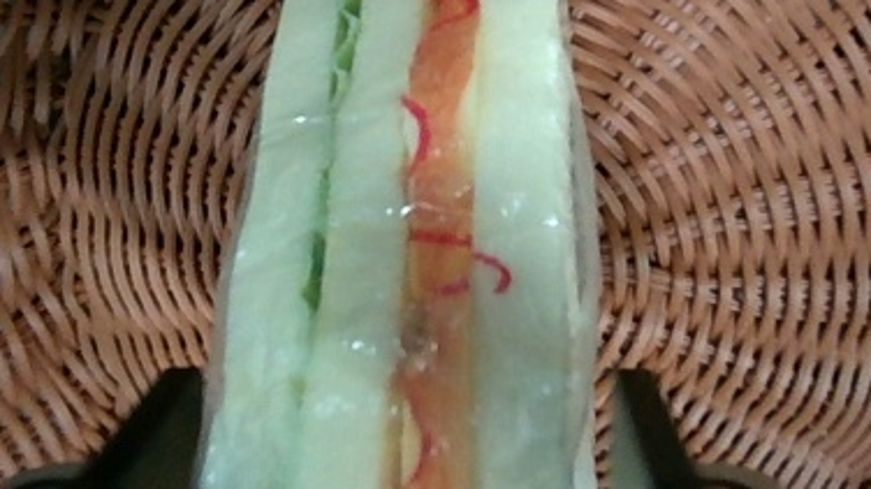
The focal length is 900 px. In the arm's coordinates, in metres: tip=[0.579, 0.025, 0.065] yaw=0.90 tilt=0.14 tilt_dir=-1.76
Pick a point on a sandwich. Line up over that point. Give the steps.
Sandwich: at (406, 330)
Spot straight below the gripper: (414, 399)
Error right in the picture ≈ 0.006 m
Error up in the picture ≈ 0.031 m
Picture right, in the arm's axes = (cos(yaw), sin(yaw)) = (cos(0.90), sin(0.90)) = (0.622, 0.783)
Picture up, in the arm's axes = (-sin(yaw), cos(yaw)) = (-0.783, 0.622)
Move = error right × picture right + error up × picture up = 0.006 × (0.622, 0.783) + 0.031 × (-0.783, 0.622) = (-0.021, 0.024) m
Goal = tip + move = (0.579, 0.025) + (-0.021, 0.024) = (0.558, 0.049) m
Length of the move = √((-0.021)² + 0.024²) = 0.032 m
Lined up to begin with (within 0.02 m)? 0.032 ≥ 0.02, so no
